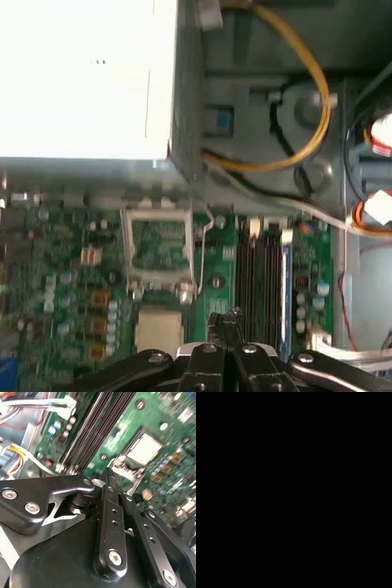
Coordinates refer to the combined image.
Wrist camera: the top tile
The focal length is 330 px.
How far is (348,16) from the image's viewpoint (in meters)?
0.177

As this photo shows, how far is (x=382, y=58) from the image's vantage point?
0.702ft

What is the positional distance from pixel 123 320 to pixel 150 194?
0.315 ft

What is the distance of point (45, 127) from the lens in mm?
100

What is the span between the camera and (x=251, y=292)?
0.222 metres

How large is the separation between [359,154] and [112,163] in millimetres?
195

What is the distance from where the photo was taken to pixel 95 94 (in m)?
0.099

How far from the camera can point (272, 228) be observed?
211mm

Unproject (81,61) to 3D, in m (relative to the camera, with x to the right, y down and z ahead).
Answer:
(-0.036, -0.042, 0.101)

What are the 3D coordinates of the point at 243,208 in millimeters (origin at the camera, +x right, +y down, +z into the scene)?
(35, 10, 242)

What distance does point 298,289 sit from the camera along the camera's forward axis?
21.7cm

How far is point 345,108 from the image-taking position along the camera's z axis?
0.787 ft

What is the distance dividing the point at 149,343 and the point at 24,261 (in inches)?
4.40

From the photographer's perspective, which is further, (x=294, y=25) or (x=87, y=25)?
(x=294, y=25)

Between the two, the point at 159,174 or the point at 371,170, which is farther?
the point at 371,170

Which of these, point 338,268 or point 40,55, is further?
point 338,268

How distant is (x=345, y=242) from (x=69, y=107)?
8.09 inches

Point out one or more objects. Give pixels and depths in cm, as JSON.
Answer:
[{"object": "cpu", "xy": [159, 331], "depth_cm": 22.2}]
